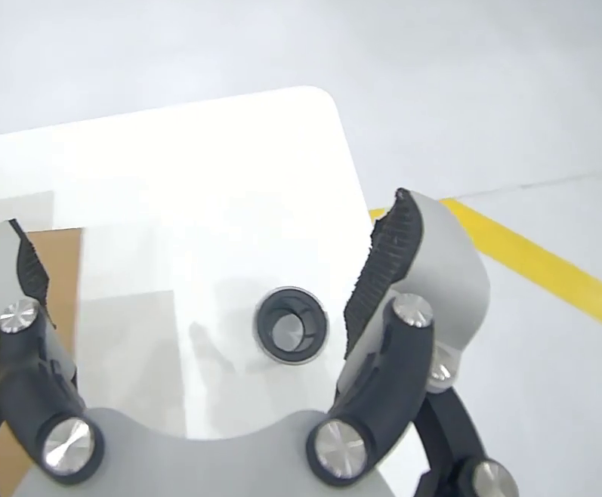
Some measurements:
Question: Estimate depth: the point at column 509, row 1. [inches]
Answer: 54.2

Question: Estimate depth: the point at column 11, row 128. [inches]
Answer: 38.7

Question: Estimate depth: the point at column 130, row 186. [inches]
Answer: 13.5

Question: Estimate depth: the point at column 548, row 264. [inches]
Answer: 40.1

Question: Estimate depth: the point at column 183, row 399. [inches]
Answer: 11.8

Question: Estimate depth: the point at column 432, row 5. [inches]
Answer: 52.7

